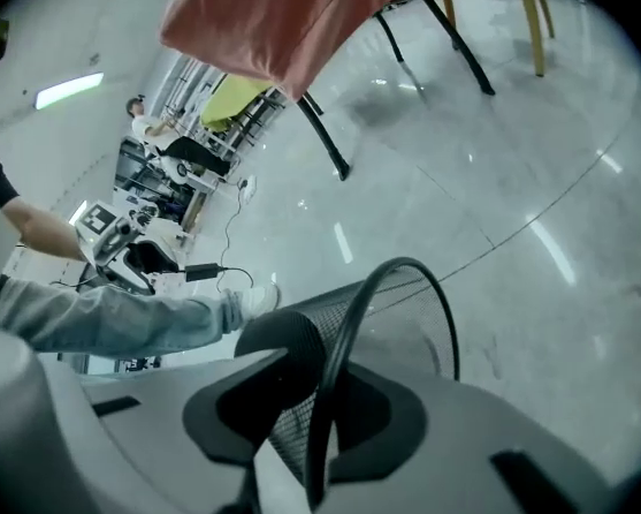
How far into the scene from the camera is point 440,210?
290 mm

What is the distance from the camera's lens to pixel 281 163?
35.99 inches

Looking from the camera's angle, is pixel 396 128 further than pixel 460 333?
Yes

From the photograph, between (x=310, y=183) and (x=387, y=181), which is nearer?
(x=387, y=181)

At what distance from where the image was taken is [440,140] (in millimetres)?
327

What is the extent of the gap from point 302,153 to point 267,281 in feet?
2.021

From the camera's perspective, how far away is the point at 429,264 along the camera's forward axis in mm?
276

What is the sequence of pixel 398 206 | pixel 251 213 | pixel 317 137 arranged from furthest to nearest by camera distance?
pixel 251 213
pixel 317 137
pixel 398 206

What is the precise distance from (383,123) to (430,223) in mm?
395

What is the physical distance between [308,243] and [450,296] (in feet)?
1.231

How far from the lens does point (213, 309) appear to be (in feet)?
1.427

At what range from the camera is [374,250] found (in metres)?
0.359

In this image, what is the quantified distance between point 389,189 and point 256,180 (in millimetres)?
1035

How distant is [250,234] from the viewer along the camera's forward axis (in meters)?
0.847

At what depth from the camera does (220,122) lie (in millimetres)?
1628

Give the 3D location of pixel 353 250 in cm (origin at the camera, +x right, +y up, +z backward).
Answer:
(7.6, 1.5, -39.5)

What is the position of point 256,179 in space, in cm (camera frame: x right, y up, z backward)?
(-44.9, 55.6, -114.2)

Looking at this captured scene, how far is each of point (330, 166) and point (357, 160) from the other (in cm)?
11.4

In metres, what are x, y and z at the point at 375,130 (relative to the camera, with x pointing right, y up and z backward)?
(0.177, 0.400, -0.482)

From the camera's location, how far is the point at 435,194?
30.5cm

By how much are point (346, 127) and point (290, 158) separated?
35.8 centimetres

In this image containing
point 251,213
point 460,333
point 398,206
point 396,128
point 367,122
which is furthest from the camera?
point 251,213

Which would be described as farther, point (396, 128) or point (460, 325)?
point (396, 128)
